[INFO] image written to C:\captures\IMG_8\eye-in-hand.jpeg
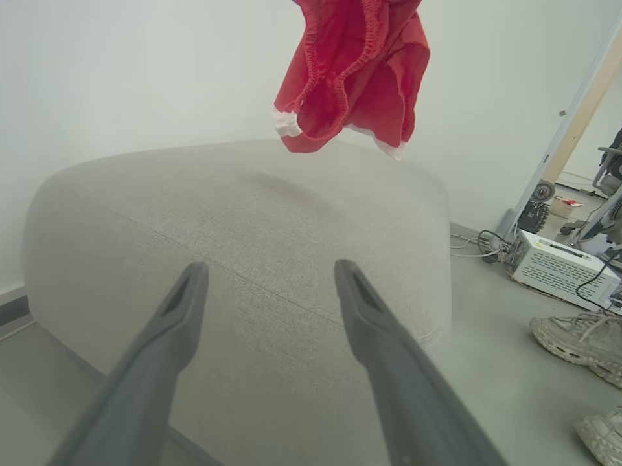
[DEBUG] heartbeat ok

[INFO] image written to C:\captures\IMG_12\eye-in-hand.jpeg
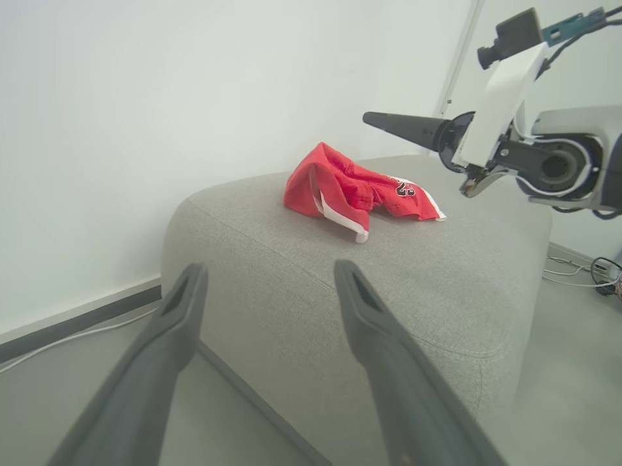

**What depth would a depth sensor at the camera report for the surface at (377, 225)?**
Somewhere near 51.1 centimetres.

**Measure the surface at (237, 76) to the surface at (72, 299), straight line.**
It comes to 56.7 centimetres.

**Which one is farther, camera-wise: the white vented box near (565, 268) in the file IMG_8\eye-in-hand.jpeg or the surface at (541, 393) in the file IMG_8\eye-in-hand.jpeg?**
the white vented box near (565, 268) in the file IMG_8\eye-in-hand.jpeg

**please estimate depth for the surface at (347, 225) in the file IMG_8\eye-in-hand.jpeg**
I'd estimate 38.9 centimetres.

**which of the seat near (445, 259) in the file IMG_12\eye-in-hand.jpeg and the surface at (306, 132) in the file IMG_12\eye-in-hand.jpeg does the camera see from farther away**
Farther: the surface at (306, 132) in the file IMG_12\eye-in-hand.jpeg

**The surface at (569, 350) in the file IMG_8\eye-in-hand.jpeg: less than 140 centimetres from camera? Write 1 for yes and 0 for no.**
1

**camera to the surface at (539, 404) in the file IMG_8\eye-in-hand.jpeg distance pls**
It's 69.7 centimetres away.

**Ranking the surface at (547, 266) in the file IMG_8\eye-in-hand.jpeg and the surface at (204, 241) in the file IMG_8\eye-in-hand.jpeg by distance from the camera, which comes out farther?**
The surface at (547, 266) in the file IMG_8\eye-in-hand.jpeg, I'd say.

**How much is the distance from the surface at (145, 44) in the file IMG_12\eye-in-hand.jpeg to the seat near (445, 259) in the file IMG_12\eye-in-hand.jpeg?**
The distance is about 56.4 centimetres.

